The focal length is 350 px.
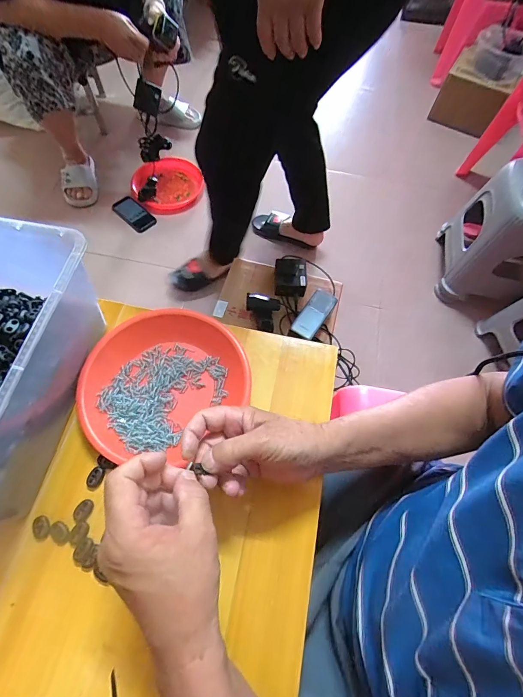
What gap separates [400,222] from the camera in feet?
4.846

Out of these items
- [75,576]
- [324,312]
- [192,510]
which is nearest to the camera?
[192,510]

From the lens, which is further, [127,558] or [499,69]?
[499,69]

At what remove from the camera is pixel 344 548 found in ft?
1.360

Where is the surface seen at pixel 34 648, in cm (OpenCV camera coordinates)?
(-20.8, 27.6, 31.8)

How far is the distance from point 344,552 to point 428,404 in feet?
0.673

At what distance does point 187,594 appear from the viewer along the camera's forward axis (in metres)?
0.226

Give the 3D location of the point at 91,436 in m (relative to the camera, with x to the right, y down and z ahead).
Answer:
(-0.185, 0.095, 0.375)

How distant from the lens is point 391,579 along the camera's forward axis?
315mm

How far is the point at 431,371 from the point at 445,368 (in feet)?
0.143

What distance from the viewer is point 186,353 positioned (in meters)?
0.449

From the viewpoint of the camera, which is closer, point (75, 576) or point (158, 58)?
point (75, 576)

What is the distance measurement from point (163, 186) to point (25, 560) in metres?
1.200

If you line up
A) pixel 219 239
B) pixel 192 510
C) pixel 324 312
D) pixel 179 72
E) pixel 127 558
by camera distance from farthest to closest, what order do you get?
1. pixel 179 72
2. pixel 219 239
3. pixel 324 312
4. pixel 192 510
5. pixel 127 558

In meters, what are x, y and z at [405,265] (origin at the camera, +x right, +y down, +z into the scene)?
(0.668, -0.386, 1.600)

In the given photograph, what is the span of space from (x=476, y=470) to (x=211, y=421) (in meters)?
0.231

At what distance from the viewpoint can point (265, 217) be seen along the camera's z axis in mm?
1175

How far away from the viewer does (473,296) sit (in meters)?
1.073

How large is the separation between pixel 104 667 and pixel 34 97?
1.264 metres

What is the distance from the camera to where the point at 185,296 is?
1064mm

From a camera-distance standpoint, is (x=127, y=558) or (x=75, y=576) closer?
(x=127, y=558)

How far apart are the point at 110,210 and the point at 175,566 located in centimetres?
124.9

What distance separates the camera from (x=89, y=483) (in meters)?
0.376
